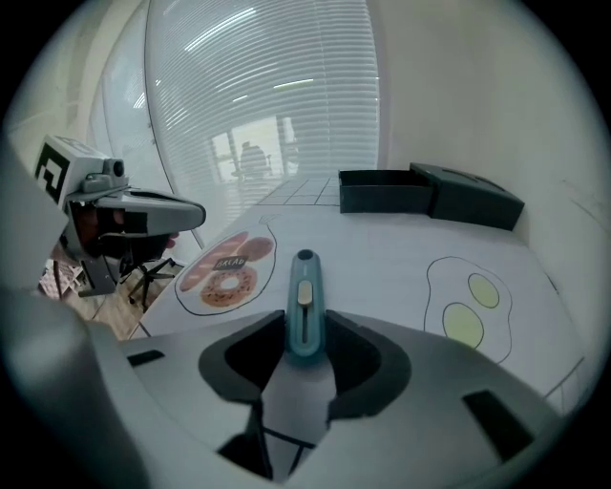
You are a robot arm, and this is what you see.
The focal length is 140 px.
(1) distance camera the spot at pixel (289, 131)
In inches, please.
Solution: 15.7 in
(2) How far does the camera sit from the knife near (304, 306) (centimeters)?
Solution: 11.4 cm
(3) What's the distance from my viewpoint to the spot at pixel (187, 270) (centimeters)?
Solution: 16.5 cm
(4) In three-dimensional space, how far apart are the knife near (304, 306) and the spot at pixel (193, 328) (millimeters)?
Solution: 110 mm
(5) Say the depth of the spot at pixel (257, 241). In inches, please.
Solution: 7.9 in
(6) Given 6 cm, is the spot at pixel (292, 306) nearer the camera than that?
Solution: no
